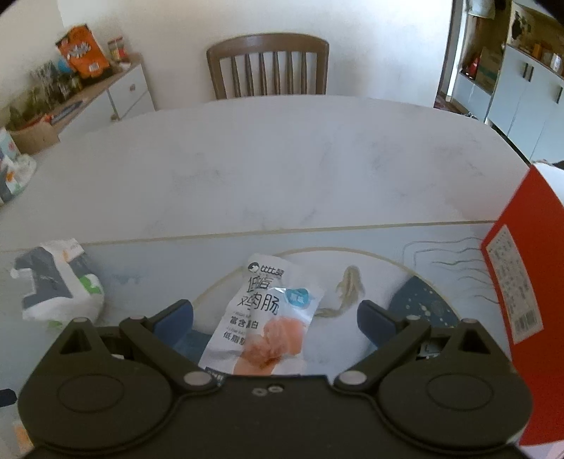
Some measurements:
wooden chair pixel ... [268, 43]
